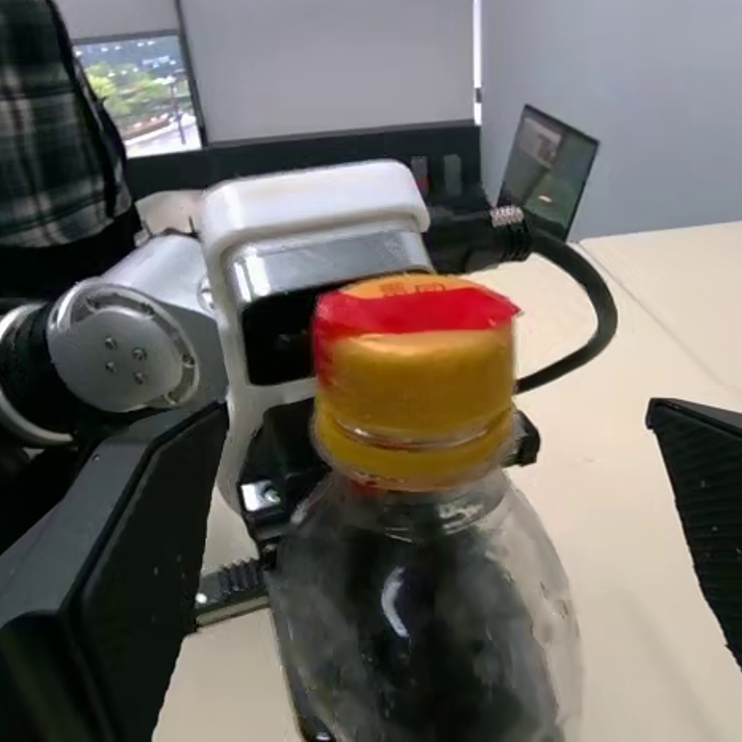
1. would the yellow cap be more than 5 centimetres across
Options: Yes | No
No
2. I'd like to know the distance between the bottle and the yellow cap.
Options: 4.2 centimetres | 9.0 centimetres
4.2 centimetres
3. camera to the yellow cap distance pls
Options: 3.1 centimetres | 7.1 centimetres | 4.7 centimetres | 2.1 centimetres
7.1 centimetres
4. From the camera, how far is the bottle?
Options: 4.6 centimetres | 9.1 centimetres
9.1 centimetres
